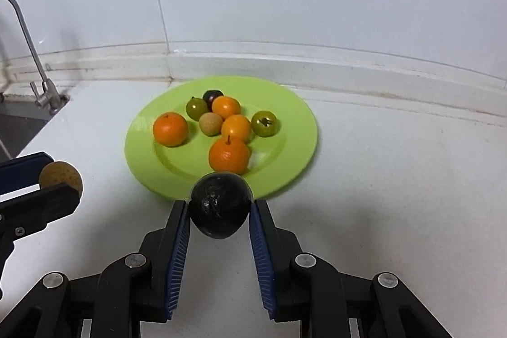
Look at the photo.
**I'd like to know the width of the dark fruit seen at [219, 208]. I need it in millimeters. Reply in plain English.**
The dark fruit seen at [219, 208] has a width of 28 millimeters.

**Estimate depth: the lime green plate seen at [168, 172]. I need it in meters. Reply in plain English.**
From the viewpoint of this photo, the lime green plate seen at [168, 172] is 0.276 meters away.

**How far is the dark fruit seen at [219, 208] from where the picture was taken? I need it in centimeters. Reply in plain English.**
The dark fruit seen at [219, 208] appears at a camera distance of 10.9 centimeters.

